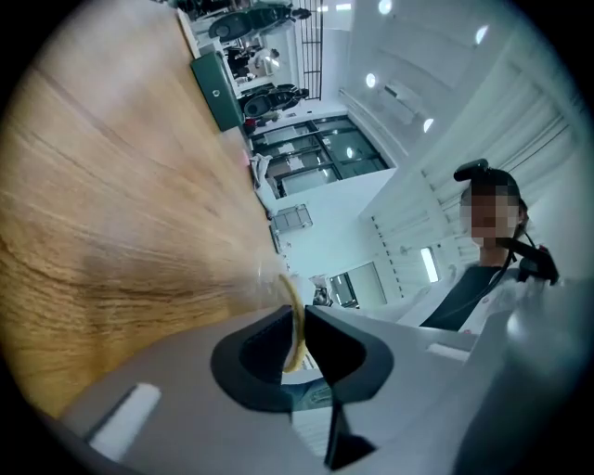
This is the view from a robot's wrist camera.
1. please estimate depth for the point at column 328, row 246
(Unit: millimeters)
about 3245 mm
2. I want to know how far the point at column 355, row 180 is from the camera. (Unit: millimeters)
about 3593 mm
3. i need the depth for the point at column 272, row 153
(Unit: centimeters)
about 430.1 cm
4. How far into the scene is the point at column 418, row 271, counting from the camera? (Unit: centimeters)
about 207.2 cm
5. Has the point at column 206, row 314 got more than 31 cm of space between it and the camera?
no
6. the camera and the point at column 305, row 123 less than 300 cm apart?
no
